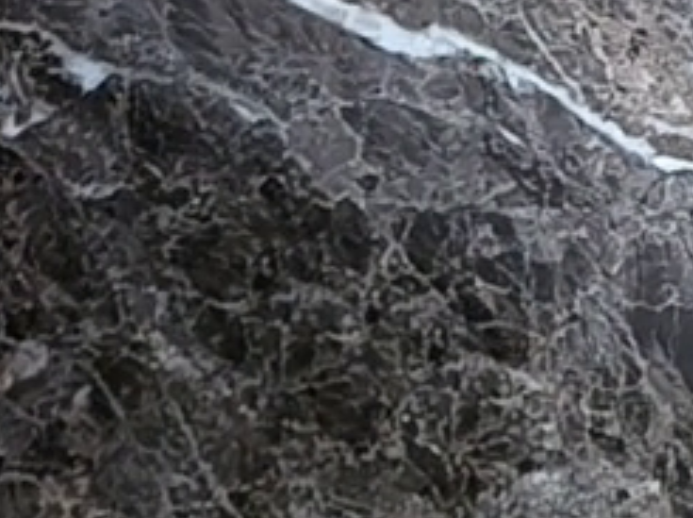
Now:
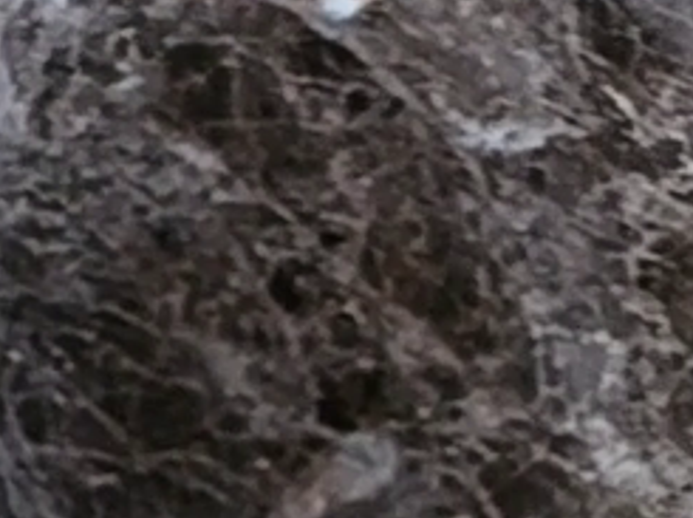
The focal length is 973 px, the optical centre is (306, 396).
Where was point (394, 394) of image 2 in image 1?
[44, 320]
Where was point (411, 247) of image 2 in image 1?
[48, 246]
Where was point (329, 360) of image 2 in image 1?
[10, 304]
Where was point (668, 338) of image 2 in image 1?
[191, 289]
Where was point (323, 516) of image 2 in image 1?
[11, 386]
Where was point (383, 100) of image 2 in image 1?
[31, 175]
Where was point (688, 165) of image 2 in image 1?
[193, 200]
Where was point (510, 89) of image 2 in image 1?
[95, 167]
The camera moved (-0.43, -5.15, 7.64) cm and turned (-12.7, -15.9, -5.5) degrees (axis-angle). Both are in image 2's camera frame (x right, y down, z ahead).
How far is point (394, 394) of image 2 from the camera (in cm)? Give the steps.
Match in image 1: (44, 320)
Lens distortion: too large to triangulate
Depth: about 8.6 cm
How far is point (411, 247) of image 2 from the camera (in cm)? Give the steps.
Match in image 1: (48, 246)
Lens distortion: too large to triangulate
Depth: about 8.3 cm
